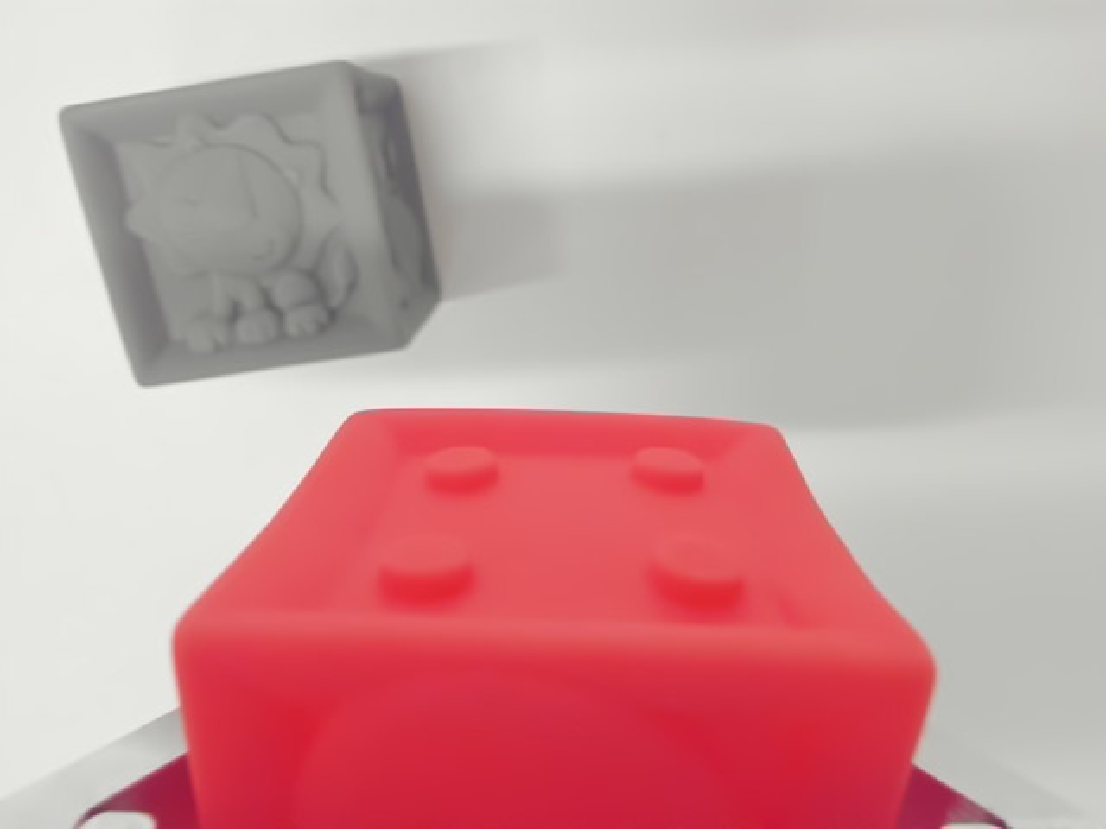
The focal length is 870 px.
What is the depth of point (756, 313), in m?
0.221
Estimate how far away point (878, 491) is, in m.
0.235
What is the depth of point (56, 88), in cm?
20.7
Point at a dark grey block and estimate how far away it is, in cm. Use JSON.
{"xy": [254, 215], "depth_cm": 16.6}
